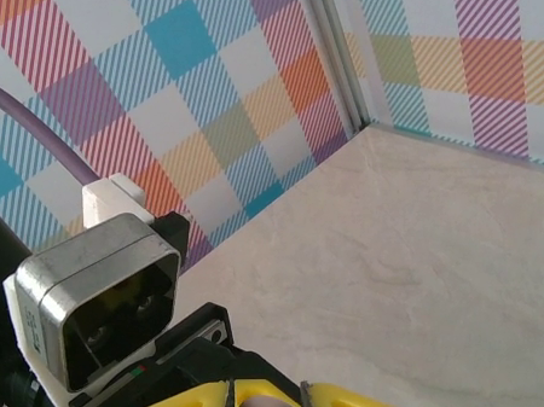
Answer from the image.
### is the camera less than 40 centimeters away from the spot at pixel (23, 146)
no

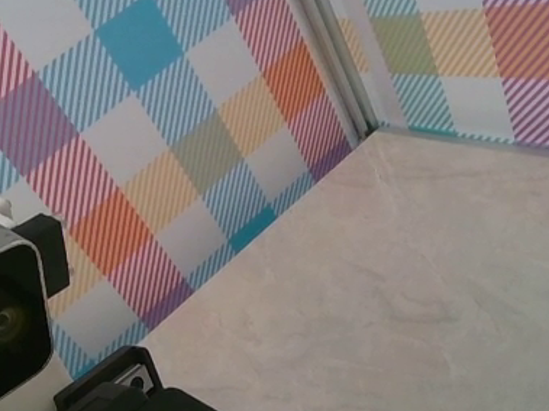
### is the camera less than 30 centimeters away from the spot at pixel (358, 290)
no

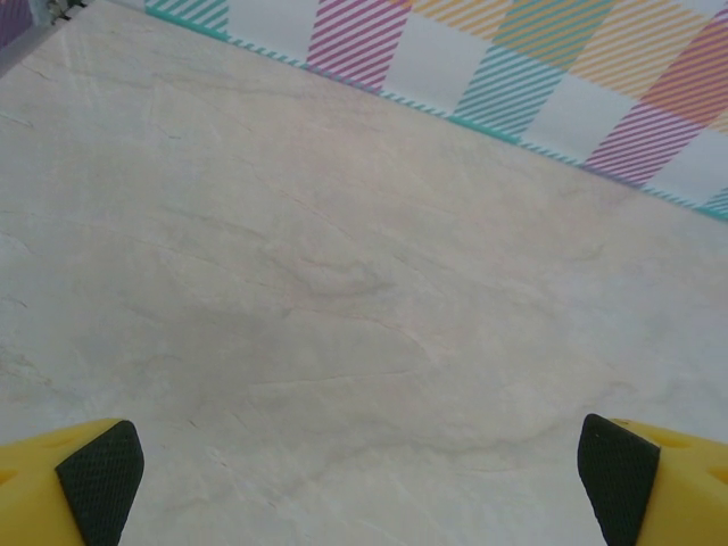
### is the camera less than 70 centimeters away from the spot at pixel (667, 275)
yes

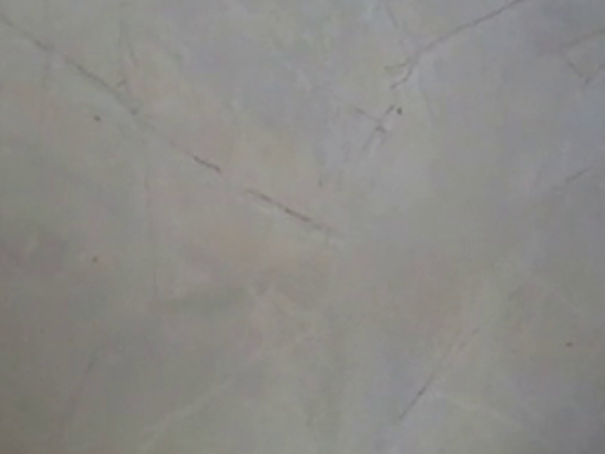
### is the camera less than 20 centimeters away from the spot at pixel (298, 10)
yes

